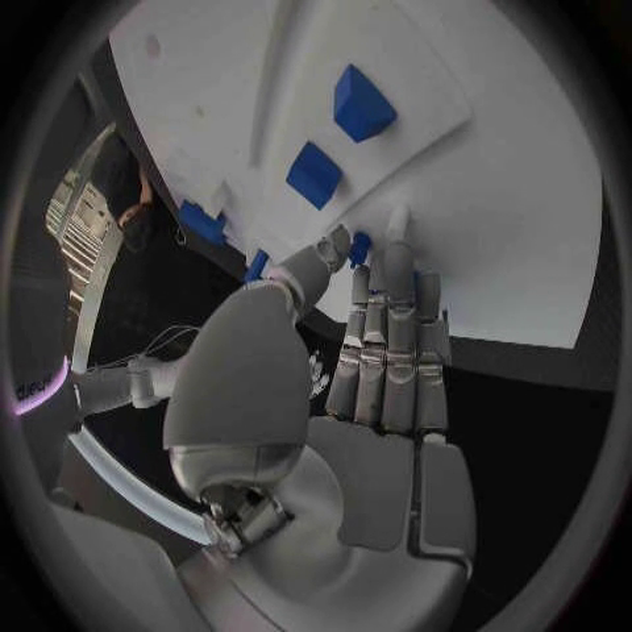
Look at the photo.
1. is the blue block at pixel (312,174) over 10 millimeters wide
yep
